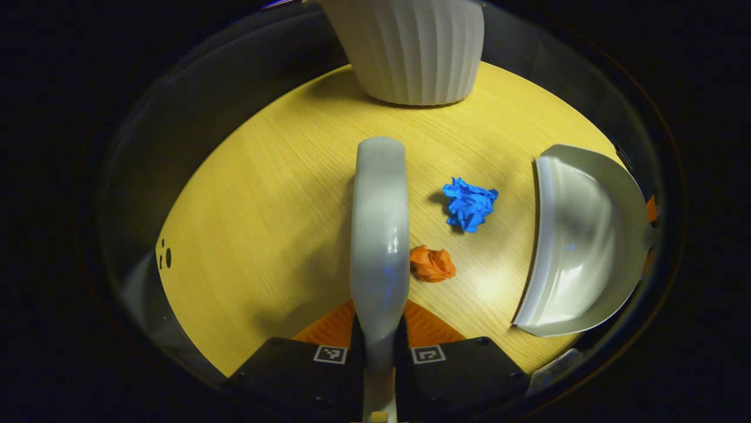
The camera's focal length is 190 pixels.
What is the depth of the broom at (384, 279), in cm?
10.8
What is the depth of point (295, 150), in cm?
19.8
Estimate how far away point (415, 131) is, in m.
0.179
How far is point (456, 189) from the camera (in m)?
0.136
